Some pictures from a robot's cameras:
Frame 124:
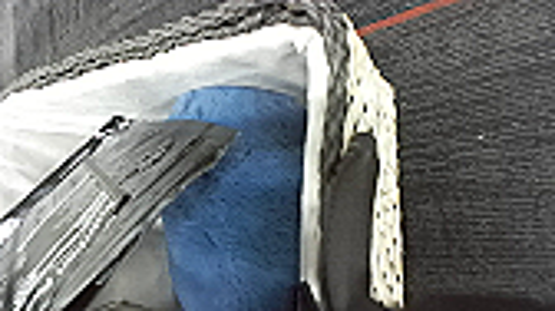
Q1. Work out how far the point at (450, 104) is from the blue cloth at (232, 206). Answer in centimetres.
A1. Around 20.9 cm.

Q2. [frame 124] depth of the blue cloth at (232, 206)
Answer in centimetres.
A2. Around 19.8 cm.

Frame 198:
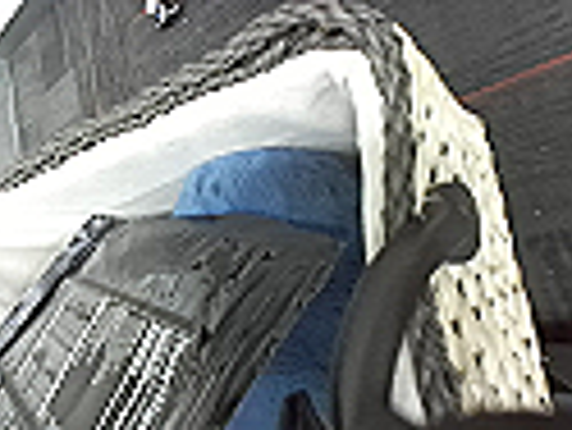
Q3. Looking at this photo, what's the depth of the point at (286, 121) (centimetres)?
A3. Around 19.2 cm.

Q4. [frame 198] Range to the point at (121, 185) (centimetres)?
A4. Around 24.4 cm.

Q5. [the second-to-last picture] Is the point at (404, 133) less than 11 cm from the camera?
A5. No.

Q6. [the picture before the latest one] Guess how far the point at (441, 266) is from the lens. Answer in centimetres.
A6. Around 24.9 cm.

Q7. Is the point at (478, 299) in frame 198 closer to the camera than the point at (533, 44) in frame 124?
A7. Yes.

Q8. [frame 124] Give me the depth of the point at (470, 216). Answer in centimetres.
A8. Around 24.1 cm.

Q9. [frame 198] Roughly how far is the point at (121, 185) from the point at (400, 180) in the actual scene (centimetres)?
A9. Around 18.0 cm.

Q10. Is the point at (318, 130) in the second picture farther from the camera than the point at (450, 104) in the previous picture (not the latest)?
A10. No.

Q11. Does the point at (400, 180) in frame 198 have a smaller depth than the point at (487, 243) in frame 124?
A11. Yes.

